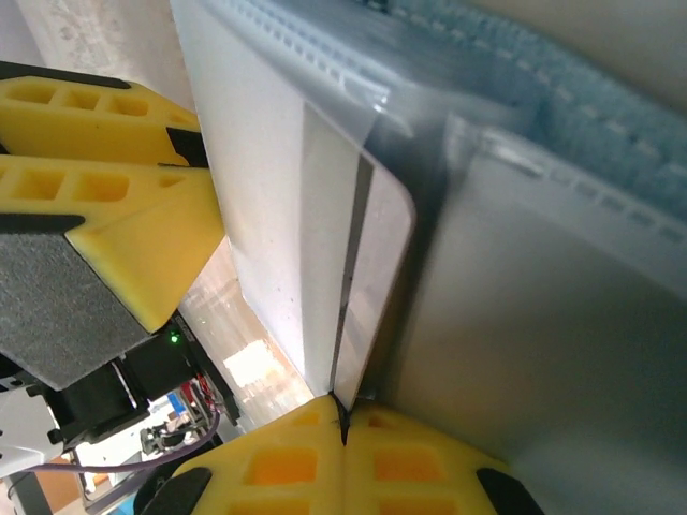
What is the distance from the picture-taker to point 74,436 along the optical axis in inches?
14.55

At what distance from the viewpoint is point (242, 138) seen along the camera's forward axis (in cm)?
7.4

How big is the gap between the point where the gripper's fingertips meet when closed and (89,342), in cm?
6.4

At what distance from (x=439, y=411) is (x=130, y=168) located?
8.5cm

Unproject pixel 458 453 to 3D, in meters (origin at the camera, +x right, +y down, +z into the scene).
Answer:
(0.018, 0.030, 0.066)

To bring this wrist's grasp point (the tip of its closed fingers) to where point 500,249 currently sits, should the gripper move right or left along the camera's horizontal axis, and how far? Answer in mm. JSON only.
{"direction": "right", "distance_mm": 17}

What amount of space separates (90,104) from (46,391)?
0.362 metres

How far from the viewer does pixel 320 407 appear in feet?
0.276

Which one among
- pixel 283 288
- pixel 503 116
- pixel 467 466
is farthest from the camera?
pixel 283 288

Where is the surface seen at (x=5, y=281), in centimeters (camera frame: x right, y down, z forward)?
(-6.7, 0.4, 8.2)

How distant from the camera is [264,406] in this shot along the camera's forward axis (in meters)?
0.278

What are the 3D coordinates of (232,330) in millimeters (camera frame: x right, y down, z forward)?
(-66, 41, 252)

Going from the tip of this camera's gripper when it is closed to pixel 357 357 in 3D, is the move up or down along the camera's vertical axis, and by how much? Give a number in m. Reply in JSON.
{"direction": "up", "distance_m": 0.019}

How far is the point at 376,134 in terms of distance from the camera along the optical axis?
48mm

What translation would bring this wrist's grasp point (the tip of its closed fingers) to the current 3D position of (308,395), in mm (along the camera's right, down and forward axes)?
(-15, 20, 82)

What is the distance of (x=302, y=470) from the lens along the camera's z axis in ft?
0.228

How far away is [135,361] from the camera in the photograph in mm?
431

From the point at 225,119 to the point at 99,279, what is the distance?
44 mm

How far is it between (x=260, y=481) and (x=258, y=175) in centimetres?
5.2

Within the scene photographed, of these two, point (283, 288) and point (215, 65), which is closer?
point (215, 65)

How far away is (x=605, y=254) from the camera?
0.040 meters

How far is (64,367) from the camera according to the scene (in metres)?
0.104

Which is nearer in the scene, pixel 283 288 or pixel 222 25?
pixel 222 25

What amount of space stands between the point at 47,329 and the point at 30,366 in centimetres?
1.5

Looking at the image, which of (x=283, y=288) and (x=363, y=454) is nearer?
(x=363, y=454)

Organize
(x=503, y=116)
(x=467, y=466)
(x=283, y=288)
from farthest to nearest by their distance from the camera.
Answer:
1. (x=283, y=288)
2. (x=467, y=466)
3. (x=503, y=116)
